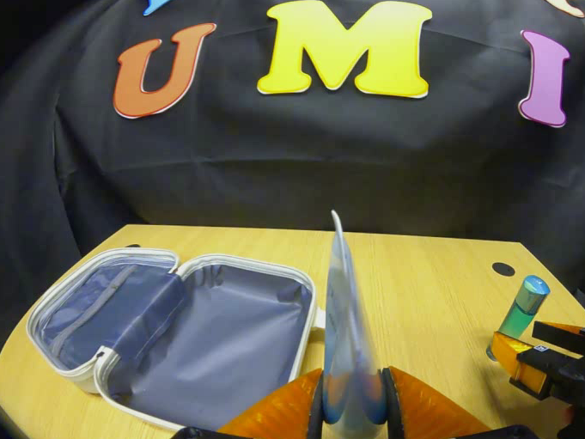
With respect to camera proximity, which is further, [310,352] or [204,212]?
[204,212]

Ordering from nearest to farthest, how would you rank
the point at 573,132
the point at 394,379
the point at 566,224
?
the point at 394,379
the point at 573,132
the point at 566,224

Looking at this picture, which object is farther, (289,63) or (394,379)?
(289,63)

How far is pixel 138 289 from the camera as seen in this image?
37.9cm

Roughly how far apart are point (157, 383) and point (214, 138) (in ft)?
1.760

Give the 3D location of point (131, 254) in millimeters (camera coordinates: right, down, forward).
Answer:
(-301, 58, 442)

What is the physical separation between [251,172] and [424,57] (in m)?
0.460

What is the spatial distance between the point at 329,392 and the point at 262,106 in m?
0.566

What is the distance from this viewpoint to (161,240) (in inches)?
24.99

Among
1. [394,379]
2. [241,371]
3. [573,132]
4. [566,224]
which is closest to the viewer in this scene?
[394,379]

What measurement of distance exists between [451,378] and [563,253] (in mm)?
567

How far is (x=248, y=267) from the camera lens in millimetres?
401

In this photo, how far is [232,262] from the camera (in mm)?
409

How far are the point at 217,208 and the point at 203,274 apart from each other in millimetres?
280

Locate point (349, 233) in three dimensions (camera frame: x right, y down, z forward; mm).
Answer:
(129, 35, 616)

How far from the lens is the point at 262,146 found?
22.40 inches

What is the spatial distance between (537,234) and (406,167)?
16.16 inches

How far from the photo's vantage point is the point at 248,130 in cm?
56.0

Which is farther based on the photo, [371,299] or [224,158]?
[224,158]

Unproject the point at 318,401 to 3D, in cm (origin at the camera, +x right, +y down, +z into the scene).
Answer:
(0.6, 8.8, 9.4)

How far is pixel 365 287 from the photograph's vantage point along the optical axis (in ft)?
1.432

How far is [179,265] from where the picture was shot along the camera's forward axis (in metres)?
0.415

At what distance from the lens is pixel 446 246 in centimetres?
54.0
